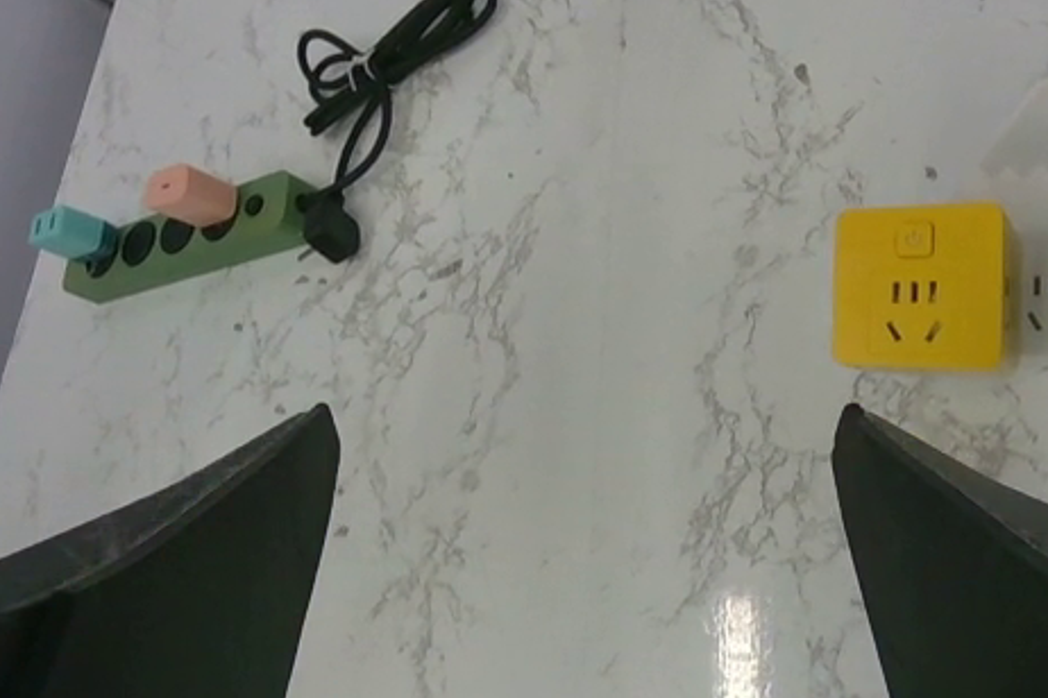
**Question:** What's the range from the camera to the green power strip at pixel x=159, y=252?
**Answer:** Roughly 25.5 inches.

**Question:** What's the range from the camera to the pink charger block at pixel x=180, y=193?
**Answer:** Roughly 22.9 inches.

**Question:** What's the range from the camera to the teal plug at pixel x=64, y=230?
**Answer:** Roughly 25.5 inches.

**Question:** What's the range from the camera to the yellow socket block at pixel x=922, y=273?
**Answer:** Roughly 12.4 inches.

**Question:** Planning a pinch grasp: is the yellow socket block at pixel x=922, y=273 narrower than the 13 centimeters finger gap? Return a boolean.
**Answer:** true

